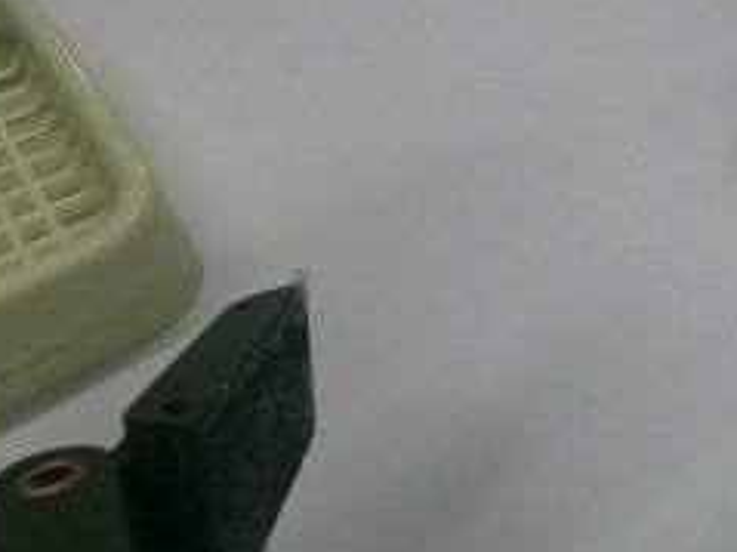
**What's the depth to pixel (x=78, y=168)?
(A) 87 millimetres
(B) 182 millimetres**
(B)

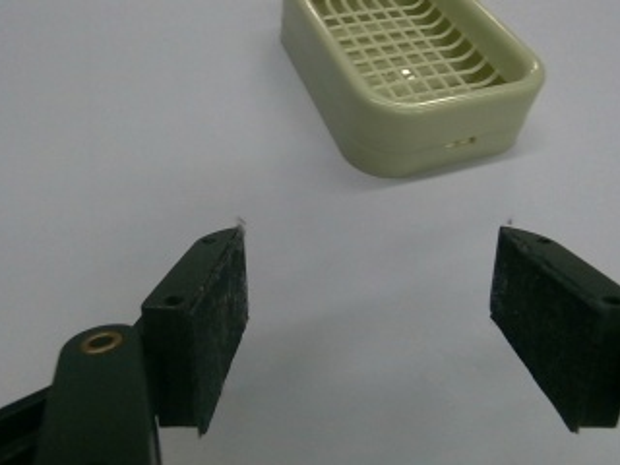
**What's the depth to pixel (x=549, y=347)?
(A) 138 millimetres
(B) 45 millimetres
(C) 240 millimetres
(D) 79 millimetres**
(D)

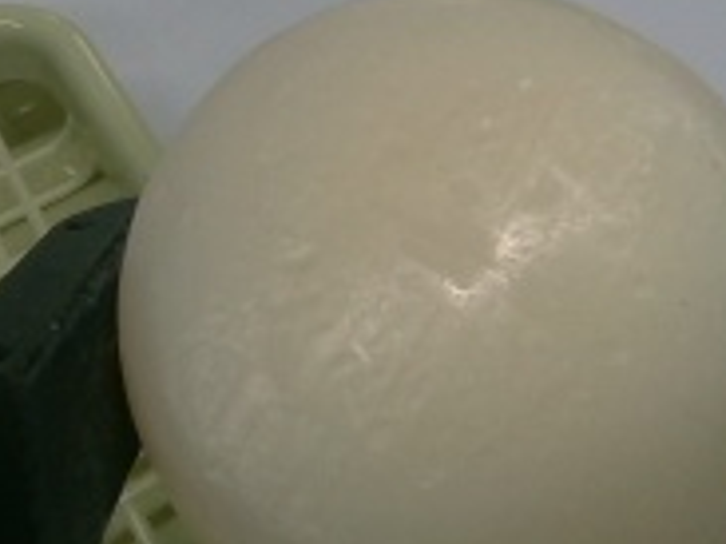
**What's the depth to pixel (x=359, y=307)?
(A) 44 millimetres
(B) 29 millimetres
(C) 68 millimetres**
(C)

